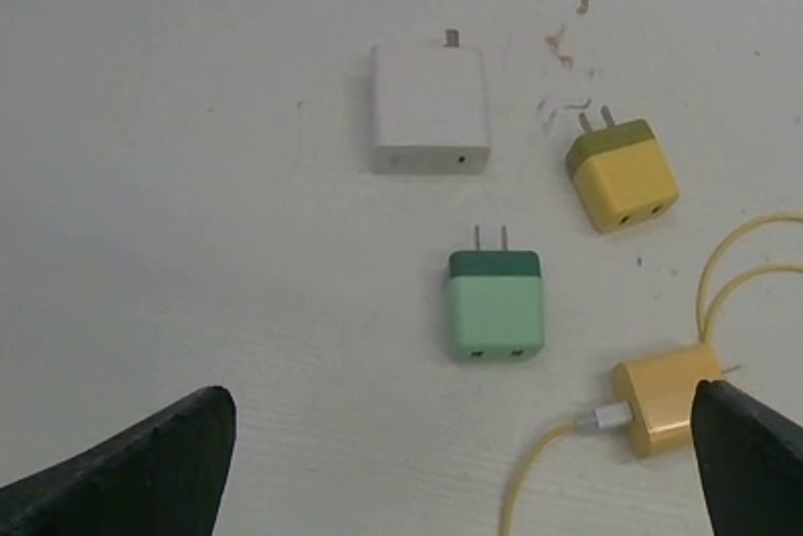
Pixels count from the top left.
1. my fingertips and the green charger at (492, 288): how far apart (centimeters)? Just the number.
19.4
2. How far forward, along the gripper's axis, is the white charger at (429, 126) from the tips of the jaws (centimeters)? Just the number.
21.1
3. Quick one: lateral offset from the jaws to the yellow charger at (619, 168) (centimeters)? Just the number. Positive means right.
+6.3
4. Test item: indicate whether the white charger at (429, 126) is located left or right of the gripper.
left
5. Moving forward 30 centimeters along where it's aimed, does the hand stay short of the yellow charger at (619, 168)? Yes or no?
no
